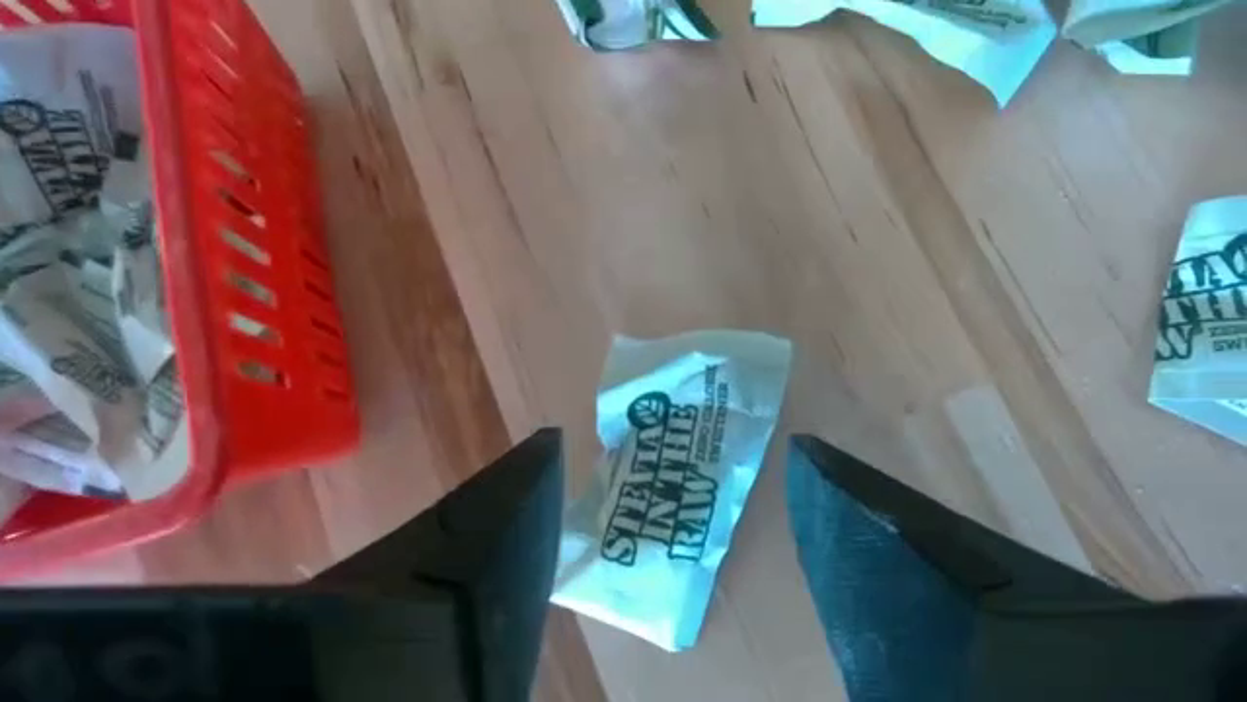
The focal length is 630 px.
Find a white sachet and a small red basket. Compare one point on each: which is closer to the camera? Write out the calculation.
White sachet: pixel (690, 392), depth ≈ 11.6 cm
Small red basket: pixel (275, 418), depth ≈ 9.3 cm
Compare the depths: 9.3 < 11.6
Closer: small red basket
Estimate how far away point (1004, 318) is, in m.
0.115
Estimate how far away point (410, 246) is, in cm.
13.7
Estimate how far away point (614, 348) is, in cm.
12.6
